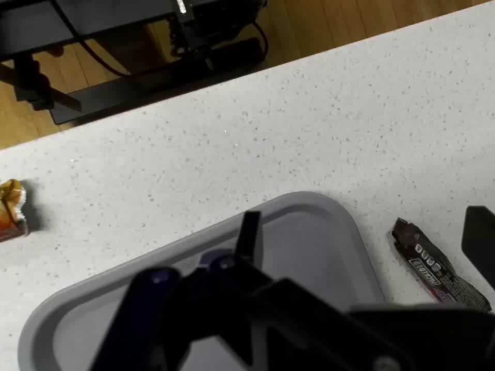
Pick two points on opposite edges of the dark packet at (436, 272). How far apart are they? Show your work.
Actual size ≈ 3.4 cm
Endpoints: (423, 285), (449, 260)
Apparent size = √((449 − 423)² + (285 − 260)²) = 36 px
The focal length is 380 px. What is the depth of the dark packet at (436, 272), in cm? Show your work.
Depth = focal length × actual size / apparent size = 380 × 3.4 / 36 = 35.9 cm
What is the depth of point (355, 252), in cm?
35.3
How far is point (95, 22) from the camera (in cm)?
39.8
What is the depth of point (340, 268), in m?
0.365
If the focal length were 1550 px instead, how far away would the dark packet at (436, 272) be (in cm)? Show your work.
Depth = focal length × actual size / apparent size = 1550 × 3.4 / 36 = 146.4 cm
